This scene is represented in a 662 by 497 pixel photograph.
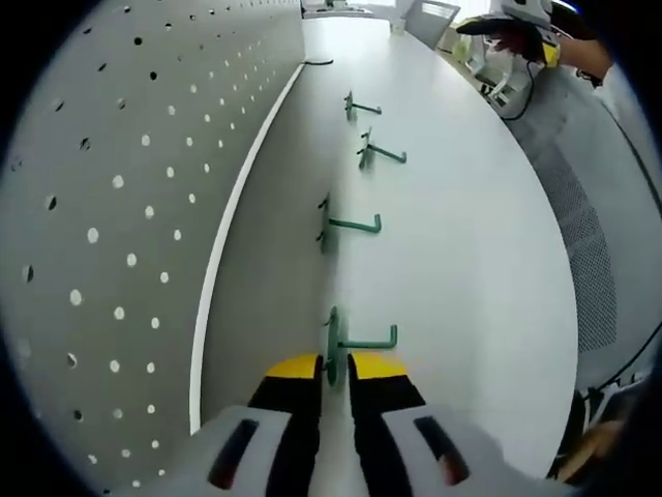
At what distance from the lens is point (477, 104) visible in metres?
0.250

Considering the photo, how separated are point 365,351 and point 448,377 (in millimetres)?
61

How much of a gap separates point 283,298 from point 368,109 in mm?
230

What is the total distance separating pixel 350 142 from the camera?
0.642 feet

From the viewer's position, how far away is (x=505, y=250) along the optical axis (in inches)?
5.74

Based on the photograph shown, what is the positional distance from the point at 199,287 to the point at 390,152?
198 mm

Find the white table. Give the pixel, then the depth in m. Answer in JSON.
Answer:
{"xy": [465, 259], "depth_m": 0.145}

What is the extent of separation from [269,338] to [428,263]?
0.391 ft

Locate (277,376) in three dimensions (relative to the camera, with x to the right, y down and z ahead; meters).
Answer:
(-0.025, 0.055, 0.084)

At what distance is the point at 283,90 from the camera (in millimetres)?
239

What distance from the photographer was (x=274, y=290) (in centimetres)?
14.1

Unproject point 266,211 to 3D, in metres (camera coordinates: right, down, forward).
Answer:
(-0.053, -0.033, 0.166)

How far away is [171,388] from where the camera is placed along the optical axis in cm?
8.4

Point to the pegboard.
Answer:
[114, 207]

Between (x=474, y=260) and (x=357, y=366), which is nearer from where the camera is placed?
(x=357, y=366)

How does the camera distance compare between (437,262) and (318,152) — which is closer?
(437,262)

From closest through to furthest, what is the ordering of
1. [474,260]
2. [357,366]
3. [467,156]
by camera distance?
[357,366], [474,260], [467,156]

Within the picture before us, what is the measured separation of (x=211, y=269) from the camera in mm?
142

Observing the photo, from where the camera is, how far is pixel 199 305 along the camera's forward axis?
4.98 inches
